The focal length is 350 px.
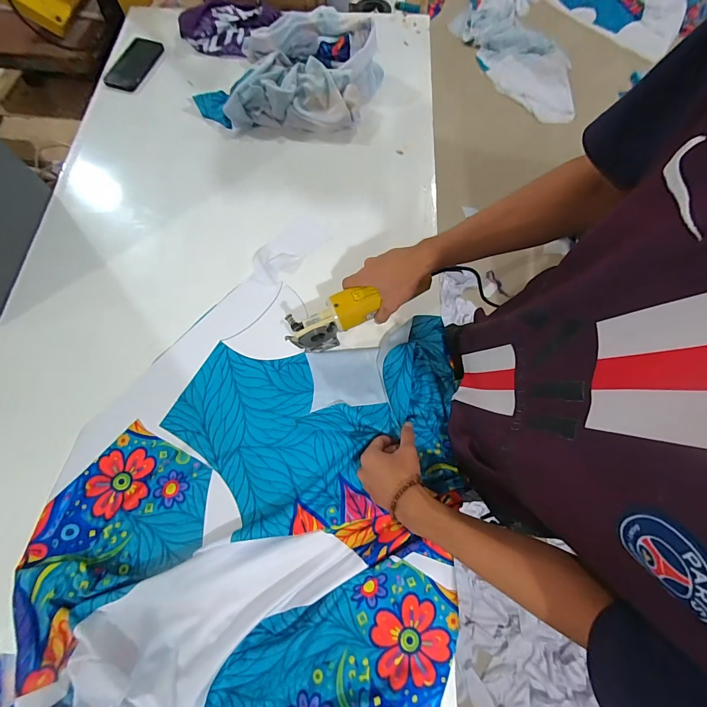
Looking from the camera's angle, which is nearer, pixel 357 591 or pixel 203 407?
pixel 357 591

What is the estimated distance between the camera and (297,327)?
1.844 feet

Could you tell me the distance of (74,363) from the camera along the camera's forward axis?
2.120 ft

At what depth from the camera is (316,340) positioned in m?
0.58

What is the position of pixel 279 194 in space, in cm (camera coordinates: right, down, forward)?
(-15.4, -33.0, 73.4)

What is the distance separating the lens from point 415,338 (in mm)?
620

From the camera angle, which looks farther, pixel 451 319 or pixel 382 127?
pixel 451 319

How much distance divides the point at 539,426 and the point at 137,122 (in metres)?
1.00

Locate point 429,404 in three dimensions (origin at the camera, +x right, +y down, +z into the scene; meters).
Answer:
(0.124, 0.083, 0.577)

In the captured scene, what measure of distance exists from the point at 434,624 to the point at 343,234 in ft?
2.14

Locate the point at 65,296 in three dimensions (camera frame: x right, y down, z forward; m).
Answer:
(-0.547, -0.108, 0.672)

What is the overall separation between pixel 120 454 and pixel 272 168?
0.62 m

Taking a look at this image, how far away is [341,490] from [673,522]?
402 millimetres

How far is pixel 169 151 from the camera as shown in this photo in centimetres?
77.5

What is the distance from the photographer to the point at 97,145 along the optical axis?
757mm

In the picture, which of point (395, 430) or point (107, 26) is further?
point (107, 26)

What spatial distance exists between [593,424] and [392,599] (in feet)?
1.29

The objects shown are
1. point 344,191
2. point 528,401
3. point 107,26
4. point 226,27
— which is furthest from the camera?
point 107,26

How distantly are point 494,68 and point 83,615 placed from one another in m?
2.59

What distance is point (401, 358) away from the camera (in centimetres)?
59.1

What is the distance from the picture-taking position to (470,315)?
148.8 cm

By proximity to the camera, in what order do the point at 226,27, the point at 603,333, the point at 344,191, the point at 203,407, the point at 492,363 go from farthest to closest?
the point at 226,27 → the point at 344,191 → the point at 203,407 → the point at 492,363 → the point at 603,333

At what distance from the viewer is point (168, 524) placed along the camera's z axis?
1.692ft
